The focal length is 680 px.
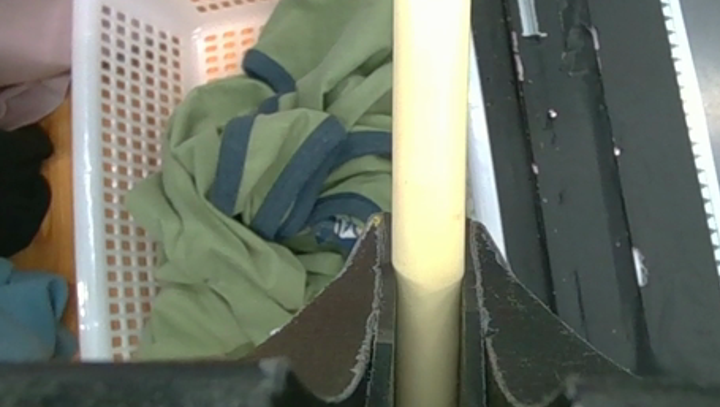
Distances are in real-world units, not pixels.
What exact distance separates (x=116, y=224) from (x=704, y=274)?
0.40 m

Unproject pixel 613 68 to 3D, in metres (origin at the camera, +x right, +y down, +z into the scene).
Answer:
(0.191, -0.101, 0.492)

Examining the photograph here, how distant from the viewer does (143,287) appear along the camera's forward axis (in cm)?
48.6

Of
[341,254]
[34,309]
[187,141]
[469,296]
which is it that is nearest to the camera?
[469,296]

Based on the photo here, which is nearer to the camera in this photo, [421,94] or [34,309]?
[421,94]

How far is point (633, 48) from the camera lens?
0.49 m

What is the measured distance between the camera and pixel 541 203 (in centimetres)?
49.6

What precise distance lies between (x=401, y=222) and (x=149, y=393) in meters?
0.08

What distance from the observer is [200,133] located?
1.622 ft

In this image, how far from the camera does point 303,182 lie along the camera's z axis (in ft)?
1.41

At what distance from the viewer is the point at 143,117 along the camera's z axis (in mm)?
514

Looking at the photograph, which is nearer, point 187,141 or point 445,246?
point 445,246

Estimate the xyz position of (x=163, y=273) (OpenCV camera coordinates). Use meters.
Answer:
(-0.119, 0.042, 0.439)

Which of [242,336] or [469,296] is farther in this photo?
[242,336]

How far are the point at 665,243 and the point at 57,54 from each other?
462 millimetres

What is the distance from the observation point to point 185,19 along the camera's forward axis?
1.846 ft

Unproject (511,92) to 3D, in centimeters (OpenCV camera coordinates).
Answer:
(11.8, -8.6, 51.5)

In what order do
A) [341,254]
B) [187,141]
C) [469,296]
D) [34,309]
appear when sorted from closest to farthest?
[469,296] < [187,141] < [341,254] < [34,309]

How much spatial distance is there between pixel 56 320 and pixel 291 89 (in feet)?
0.81

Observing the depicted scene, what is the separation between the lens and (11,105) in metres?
0.56

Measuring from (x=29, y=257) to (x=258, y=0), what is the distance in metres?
0.28

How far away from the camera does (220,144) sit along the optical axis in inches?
16.53
